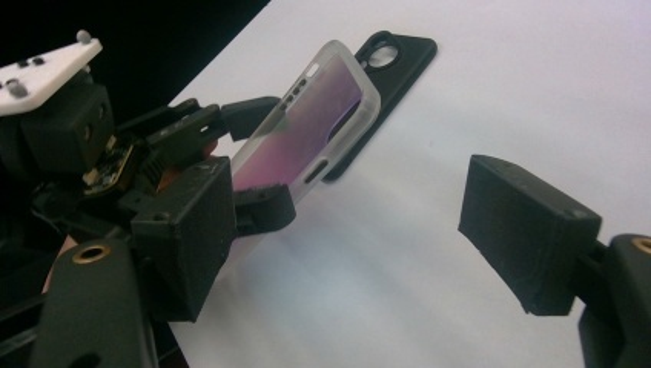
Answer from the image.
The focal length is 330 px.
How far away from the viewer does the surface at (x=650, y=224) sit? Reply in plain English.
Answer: That's 6.7 inches.
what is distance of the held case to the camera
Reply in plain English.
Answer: Its depth is about 7.1 inches.
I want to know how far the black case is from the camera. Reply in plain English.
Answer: Roughly 12.2 inches.
